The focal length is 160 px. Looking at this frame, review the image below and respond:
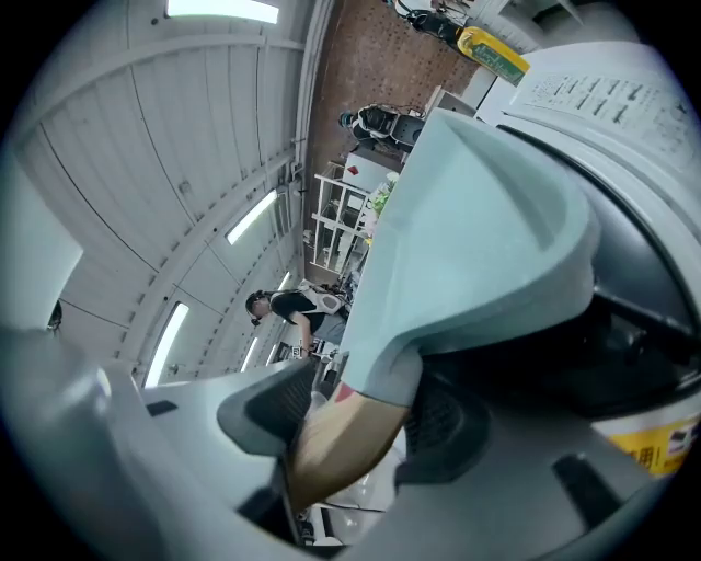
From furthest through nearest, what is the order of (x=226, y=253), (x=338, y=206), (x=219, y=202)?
(x=338, y=206) > (x=226, y=253) > (x=219, y=202)

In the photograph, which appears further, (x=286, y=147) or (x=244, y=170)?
(x=286, y=147)

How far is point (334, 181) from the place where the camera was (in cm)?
265.6

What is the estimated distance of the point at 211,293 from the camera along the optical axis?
2.37m

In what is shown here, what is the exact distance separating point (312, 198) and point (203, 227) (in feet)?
9.13

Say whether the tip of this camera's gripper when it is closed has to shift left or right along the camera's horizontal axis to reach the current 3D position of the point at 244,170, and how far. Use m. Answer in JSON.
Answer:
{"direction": "left", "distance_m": 1.714}

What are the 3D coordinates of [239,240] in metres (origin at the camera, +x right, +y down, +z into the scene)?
(-2.139, -0.743, 2.684)

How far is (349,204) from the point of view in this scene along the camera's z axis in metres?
3.03

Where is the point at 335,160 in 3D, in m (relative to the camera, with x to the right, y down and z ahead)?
(-0.374, -2.438, 2.928)

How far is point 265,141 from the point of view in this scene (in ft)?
6.90

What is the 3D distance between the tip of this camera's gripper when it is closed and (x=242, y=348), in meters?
5.29

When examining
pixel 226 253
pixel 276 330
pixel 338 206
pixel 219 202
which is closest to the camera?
pixel 219 202

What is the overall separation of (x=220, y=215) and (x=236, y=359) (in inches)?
156.57

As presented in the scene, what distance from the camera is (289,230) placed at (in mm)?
4107

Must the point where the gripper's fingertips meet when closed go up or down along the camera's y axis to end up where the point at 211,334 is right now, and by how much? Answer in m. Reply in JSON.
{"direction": "down", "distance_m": 1.034}

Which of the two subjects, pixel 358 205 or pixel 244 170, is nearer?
pixel 244 170

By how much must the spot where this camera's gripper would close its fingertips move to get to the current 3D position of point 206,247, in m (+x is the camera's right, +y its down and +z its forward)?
(-2.166, -0.543, 1.831)

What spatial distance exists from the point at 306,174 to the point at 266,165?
1246mm

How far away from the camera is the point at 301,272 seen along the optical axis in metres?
4.80

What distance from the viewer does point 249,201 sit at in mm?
2490

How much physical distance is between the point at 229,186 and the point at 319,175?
1.50 m

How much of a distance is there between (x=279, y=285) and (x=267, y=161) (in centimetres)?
315.6

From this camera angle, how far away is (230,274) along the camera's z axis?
277.8 cm

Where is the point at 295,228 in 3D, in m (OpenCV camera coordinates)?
(-1.602, -1.412, 4.251)

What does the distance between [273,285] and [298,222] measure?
75.23 inches

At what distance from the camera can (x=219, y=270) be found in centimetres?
241.3

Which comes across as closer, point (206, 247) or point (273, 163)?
point (206, 247)
